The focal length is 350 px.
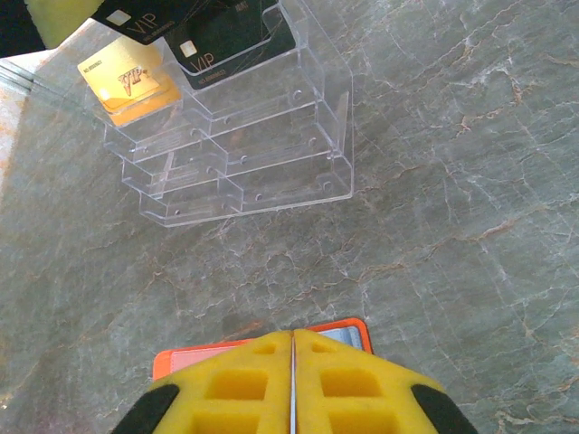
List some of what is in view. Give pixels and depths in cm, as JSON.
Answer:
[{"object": "open orange-red card holder", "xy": [348, 329], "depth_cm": 21.5}, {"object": "gold card", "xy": [131, 81], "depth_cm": 27.4}]

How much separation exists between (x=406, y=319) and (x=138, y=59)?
257 millimetres

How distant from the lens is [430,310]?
19.8 centimetres

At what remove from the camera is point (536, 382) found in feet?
0.541

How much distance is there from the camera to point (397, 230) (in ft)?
0.724

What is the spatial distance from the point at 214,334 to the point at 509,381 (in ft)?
0.652

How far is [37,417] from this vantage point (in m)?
0.379

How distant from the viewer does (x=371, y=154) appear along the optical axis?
0.244 meters

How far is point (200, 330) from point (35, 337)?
28.2 centimetres

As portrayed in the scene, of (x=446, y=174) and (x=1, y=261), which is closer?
(x=446, y=174)

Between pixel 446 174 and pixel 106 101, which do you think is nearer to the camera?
pixel 446 174

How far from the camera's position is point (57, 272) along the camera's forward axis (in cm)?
44.0

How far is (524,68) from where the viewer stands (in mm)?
205

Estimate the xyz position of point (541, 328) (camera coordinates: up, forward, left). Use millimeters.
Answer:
(-55, 169, -120)

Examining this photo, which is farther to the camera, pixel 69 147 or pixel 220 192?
pixel 69 147

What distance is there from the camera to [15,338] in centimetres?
45.4

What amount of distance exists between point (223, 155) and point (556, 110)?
24.1cm

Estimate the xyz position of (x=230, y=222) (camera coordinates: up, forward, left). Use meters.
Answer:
(-0.007, 0.300, 0.053)
